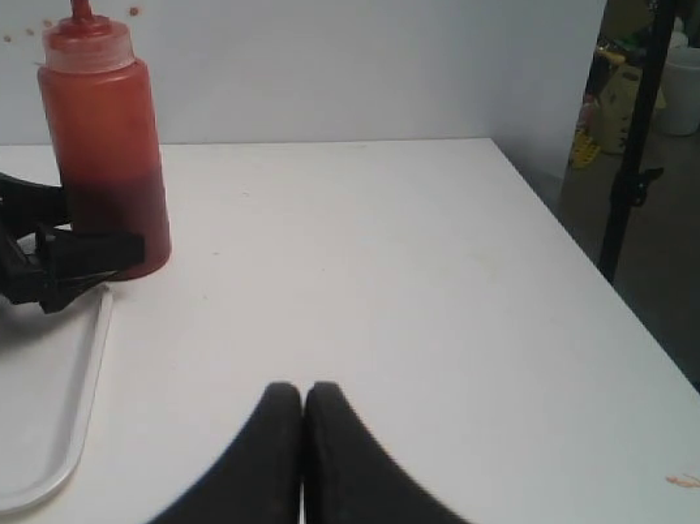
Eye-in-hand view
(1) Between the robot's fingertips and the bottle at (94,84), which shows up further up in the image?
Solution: The bottle at (94,84)
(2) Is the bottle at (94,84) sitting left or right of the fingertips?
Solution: Left
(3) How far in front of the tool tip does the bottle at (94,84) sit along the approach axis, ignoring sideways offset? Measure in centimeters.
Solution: Approximately 34 centimeters
